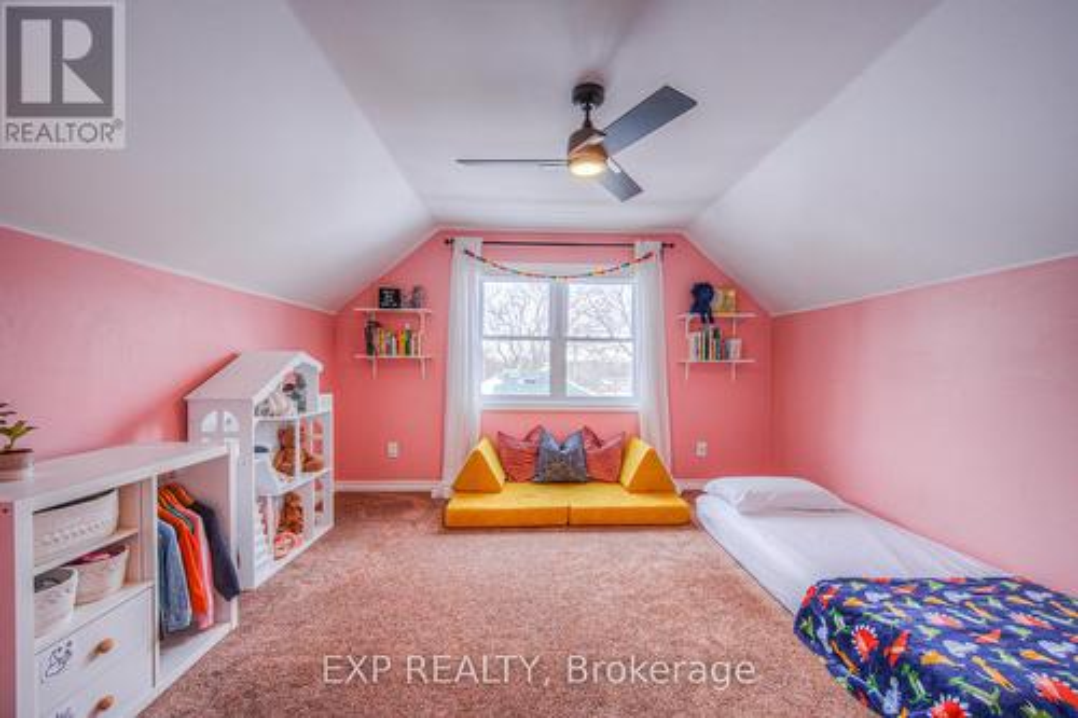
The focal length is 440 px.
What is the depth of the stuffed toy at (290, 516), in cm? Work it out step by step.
Opposite edges: (291, 492), (291, 533)
Actual size ~ 27.4 cm
Size in pixels = 533 - 492 = 41 px
Depth = focal length * actual size / size in pixels = 440 * 27.4 / 41 = 294.0 cm
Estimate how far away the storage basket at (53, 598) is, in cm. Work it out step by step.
Opposite edges: (50, 570), (50, 632)
Actual size ~ 18.6 cm
Size in pixels = 632 - 570 = 62 px
Depth = focal length * actual size / size in pixels = 440 * 18.6 / 62 = 132.0 cm
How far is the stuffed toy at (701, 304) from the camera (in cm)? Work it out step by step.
Opposite edges: (704, 281), (702, 322)
Actual size ~ 37.5 cm
Size in pixels = sqrt((704 - 702)**2 + (322 - 281)**2) = 41 px
Depth = focal length * actual size / size in pixels = 440 * 37.5 / 41 = 402.4 cm
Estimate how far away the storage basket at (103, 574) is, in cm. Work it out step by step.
Opposite edges: (70, 567), (128, 547)
Actual size ~ 20.6 cm
Size in pixels = sqrt((128 - 70)**2 + (567 - 547)**2) = 61 px
Depth = focal length * actual size / size in pixels = 440 * 20.6 / 61 = 148.6 cm
